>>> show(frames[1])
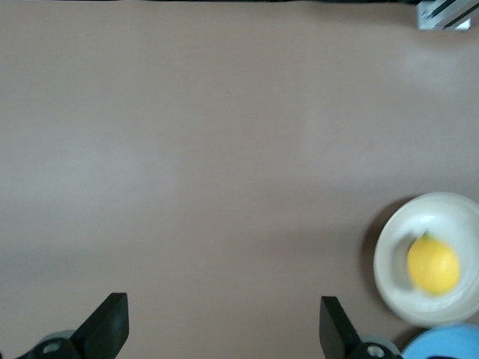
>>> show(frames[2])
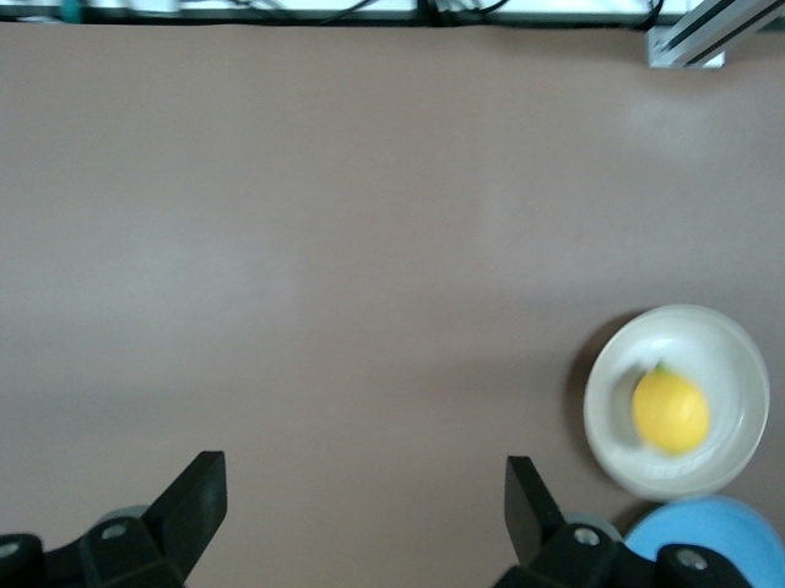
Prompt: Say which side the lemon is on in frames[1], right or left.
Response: right

